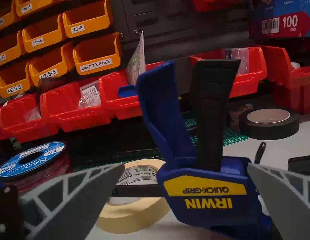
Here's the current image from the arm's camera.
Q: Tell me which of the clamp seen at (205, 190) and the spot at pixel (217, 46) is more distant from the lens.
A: the spot at pixel (217, 46)
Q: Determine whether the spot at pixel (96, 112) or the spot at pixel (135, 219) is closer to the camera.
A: the spot at pixel (135, 219)
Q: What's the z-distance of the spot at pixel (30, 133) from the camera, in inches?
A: 12.9 in
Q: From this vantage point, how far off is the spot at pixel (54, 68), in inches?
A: 15.1 in
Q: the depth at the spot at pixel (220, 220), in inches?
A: 5.2 in
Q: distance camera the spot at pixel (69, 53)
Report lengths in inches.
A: 15.7 in
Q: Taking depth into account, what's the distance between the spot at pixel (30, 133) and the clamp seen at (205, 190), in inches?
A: 12.7 in
